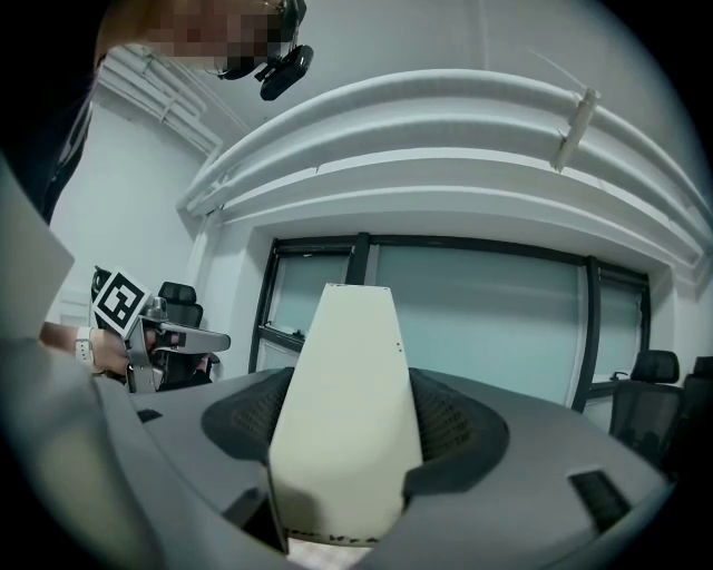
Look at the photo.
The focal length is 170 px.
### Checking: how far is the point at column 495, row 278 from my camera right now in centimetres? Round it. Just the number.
87

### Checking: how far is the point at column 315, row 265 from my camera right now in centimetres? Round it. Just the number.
137

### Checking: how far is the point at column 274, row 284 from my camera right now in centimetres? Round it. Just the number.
148

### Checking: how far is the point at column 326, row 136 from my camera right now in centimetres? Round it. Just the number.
65

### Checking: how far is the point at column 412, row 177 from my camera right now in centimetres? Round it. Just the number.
80

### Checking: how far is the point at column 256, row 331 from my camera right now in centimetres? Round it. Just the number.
140

